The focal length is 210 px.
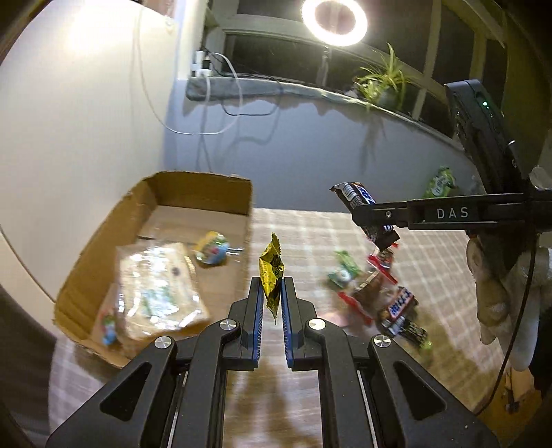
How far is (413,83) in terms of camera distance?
1104 millimetres

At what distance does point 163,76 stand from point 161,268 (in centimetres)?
52.6

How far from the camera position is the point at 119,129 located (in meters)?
0.283

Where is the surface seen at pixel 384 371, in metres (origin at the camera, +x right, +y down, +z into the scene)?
(0.035, 0.044, 0.047)

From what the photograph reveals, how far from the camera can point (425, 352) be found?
0.582ft

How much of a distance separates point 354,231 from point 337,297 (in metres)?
0.141

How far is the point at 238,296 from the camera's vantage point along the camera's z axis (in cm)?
21.5

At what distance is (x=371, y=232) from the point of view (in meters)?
0.169

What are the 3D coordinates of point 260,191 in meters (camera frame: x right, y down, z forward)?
(-0.044, -0.139, 0.792)

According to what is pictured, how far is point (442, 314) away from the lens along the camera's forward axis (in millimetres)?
223

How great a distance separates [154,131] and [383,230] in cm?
54.9

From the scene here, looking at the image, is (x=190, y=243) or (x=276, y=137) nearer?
(x=190, y=243)

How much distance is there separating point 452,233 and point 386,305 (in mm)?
378

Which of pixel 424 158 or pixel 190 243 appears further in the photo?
pixel 424 158

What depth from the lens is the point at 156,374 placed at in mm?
46

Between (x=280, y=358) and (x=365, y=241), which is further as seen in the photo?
(x=365, y=241)

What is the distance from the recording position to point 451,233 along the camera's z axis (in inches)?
15.57
